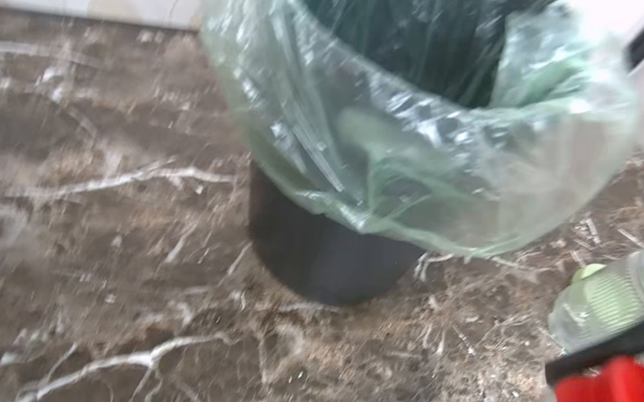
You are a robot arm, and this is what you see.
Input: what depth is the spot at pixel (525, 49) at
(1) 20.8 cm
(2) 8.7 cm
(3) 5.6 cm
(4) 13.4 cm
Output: 1
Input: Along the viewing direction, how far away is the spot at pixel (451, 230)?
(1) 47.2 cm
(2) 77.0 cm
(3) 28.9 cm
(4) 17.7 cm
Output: 4
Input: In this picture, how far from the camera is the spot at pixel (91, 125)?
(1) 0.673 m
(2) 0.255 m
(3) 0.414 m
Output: 3
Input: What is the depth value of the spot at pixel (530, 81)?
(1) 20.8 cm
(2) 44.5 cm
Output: 1
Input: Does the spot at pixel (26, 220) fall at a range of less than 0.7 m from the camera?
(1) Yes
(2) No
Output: 1
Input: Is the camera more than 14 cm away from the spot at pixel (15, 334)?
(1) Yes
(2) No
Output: 1
